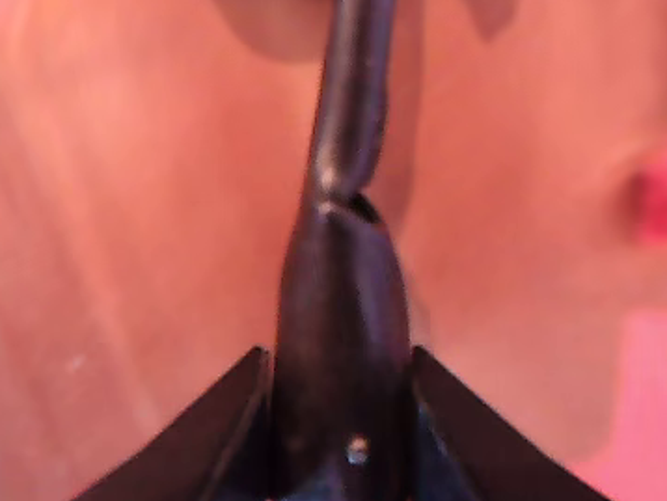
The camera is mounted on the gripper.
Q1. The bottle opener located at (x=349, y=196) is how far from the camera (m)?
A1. 0.126 metres.

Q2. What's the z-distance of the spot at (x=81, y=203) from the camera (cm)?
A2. I'd say 13.3 centimetres.

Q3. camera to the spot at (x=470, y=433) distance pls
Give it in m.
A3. The depth is 0.102 metres.

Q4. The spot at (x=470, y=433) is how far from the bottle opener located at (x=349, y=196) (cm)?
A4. The distance is about 4.0 centimetres.

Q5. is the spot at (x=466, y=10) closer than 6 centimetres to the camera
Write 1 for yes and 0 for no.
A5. 0

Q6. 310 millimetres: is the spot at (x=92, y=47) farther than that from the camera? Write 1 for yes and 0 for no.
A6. 0

